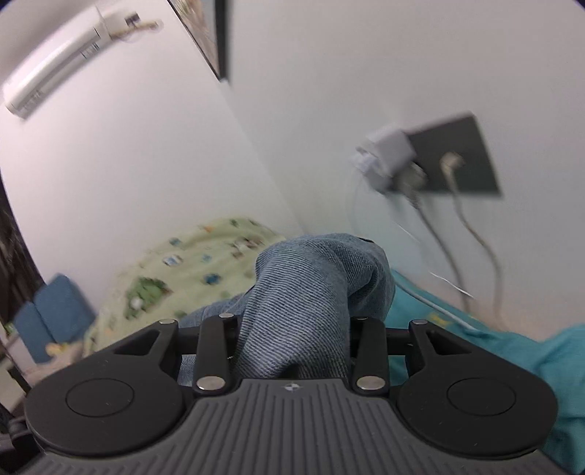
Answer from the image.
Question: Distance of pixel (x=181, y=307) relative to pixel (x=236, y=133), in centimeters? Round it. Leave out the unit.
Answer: 88

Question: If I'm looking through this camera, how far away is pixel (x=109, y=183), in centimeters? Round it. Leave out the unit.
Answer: 112

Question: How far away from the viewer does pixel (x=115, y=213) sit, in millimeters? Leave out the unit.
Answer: 1149

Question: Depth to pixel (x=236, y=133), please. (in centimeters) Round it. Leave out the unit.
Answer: 123

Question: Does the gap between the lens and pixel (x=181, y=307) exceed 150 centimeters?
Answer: Nope.

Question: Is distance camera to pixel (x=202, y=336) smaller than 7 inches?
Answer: Yep.

